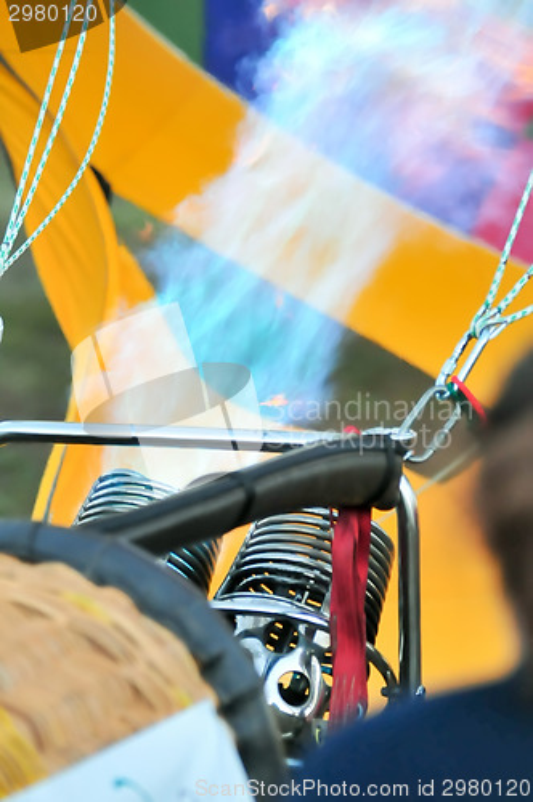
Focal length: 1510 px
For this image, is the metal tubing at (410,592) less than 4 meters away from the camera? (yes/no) Yes.
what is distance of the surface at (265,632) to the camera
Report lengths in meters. 2.41 meters.
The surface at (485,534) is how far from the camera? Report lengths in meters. 1.59 meters.
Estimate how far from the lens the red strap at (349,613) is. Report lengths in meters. 2.09 meters.
